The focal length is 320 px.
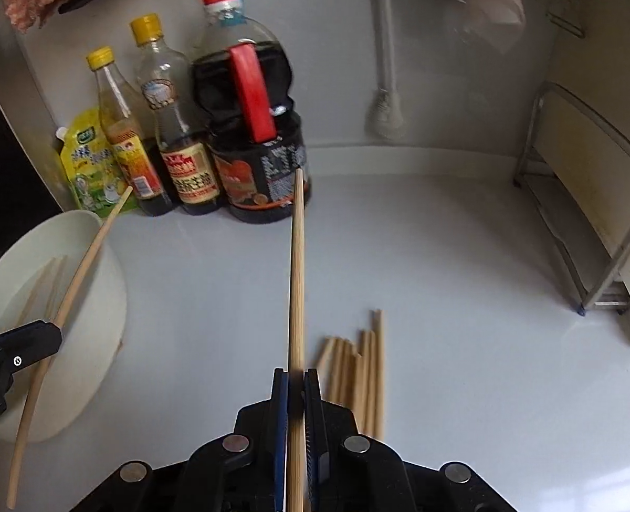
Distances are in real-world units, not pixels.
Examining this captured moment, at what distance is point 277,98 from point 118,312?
25.3 cm

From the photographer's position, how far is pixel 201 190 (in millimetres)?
365

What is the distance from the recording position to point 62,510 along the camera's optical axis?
14.7cm

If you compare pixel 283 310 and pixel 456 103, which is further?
pixel 456 103

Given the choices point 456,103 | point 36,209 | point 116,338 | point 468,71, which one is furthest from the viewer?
point 36,209

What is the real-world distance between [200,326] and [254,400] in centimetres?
9.1

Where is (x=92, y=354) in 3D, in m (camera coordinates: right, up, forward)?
(-0.187, -0.076, 0.215)

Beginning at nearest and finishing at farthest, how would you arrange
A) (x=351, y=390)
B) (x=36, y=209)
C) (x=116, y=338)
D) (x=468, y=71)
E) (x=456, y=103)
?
(x=351, y=390), (x=116, y=338), (x=468, y=71), (x=456, y=103), (x=36, y=209)

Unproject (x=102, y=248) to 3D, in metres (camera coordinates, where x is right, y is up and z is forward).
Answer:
(-0.190, 0.013, 0.246)

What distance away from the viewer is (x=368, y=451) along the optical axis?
6.8 cm

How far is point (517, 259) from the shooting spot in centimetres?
29.6

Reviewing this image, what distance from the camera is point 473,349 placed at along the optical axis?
0.23 meters

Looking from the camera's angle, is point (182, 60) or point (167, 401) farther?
point (182, 60)

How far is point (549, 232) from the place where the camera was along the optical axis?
11.44 inches

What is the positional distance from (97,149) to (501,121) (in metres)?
0.55

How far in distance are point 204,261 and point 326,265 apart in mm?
132

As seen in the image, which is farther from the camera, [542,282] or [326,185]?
[326,185]

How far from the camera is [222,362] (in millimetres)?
249

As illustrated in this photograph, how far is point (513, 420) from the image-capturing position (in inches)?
7.41

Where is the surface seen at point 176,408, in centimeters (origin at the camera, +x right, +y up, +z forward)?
(-11.2, -12.0, 22.2)

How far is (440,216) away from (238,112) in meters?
0.24

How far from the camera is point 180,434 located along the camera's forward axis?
206mm

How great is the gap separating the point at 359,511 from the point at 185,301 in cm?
27.9
